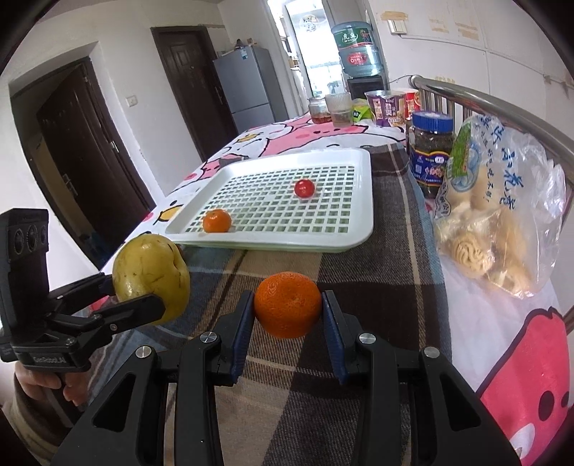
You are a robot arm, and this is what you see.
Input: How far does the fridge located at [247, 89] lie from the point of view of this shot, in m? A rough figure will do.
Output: 2.04 m.
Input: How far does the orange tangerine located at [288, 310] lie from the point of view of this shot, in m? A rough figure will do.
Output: 0.10 m.
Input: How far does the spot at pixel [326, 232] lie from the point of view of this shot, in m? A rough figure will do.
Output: 0.26 m.
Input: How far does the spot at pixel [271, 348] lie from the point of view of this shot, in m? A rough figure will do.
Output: 0.18 m.
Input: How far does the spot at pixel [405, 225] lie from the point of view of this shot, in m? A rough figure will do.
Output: 0.24 m.
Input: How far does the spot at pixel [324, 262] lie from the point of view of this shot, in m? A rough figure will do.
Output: 0.24 m.
